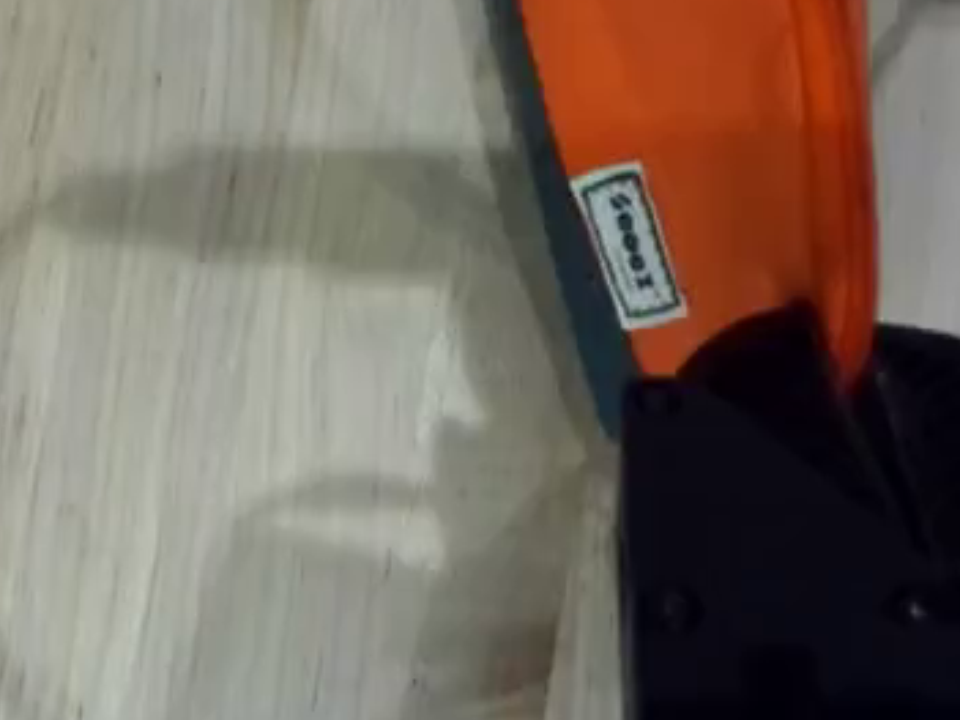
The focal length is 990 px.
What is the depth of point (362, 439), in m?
0.264
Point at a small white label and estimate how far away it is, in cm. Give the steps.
Pixel: (614, 195)
Endpoints: (605, 171), (656, 324)
Size in pixels = sqrt((656 - 605)**2 + (324 - 171)**2) = 161 px
Real size ~ 3.6 cm
Depth = focal length * real size / size in pixels = 990 * 3.6 / 161 = 22.1 cm
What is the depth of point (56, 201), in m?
0.253
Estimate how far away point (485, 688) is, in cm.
26.7
